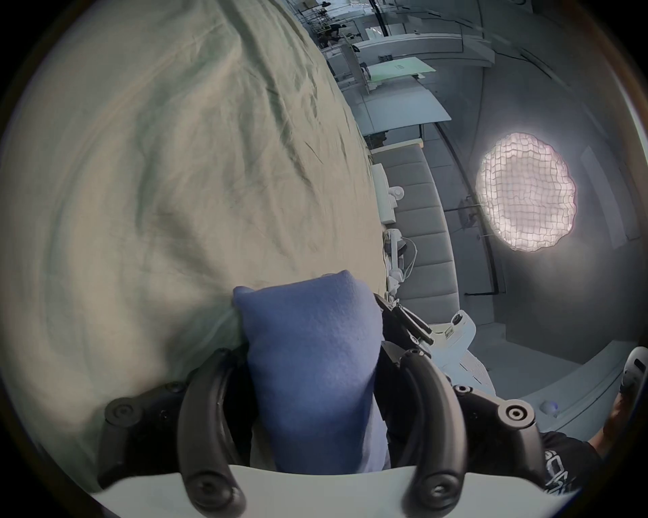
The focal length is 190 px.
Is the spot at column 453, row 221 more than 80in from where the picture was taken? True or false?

true

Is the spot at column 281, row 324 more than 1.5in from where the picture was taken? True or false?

true

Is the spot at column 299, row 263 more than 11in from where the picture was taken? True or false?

false

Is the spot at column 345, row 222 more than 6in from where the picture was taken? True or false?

true

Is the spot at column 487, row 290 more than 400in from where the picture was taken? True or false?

false

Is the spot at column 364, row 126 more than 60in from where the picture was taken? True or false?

true

